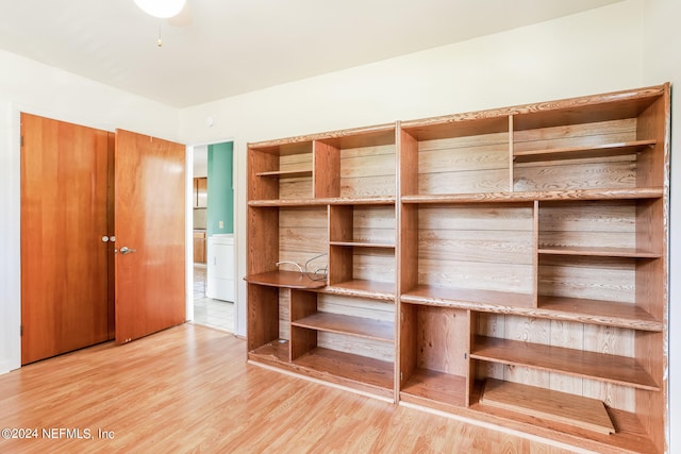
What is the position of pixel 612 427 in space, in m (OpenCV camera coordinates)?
(1.46, 1.08, 1.73)

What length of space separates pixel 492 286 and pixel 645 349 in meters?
0.82

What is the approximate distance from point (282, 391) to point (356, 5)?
267cm

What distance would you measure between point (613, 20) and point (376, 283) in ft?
7.45

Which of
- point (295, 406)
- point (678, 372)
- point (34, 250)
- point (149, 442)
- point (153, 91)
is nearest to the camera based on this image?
point (678, 372)

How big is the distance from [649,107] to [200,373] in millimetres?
3460

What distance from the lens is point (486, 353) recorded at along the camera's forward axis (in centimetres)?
200

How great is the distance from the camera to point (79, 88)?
3049 mm

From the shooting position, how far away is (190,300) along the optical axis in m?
3.98

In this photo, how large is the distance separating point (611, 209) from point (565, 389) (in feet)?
3.83

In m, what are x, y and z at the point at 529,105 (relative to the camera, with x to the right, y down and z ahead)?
(1.06, -0.68, 1.82)

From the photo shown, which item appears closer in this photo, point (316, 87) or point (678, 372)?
point (678, 372)

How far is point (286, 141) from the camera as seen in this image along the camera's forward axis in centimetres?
263

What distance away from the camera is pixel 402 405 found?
218 cm

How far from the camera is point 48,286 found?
2834 mm

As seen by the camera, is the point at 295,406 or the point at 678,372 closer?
the point at 678,372

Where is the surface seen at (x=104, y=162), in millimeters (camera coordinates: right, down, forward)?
(-2369, -652, 3240)

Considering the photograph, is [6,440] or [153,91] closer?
[6,440]

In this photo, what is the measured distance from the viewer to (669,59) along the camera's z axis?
1.60m

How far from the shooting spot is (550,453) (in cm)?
172

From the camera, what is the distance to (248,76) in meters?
2.99

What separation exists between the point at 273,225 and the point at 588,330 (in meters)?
2.51

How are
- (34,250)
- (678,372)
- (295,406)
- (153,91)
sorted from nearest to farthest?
1. (678,372)
2. (295,406)
3. (34,250)
4. (153,91)
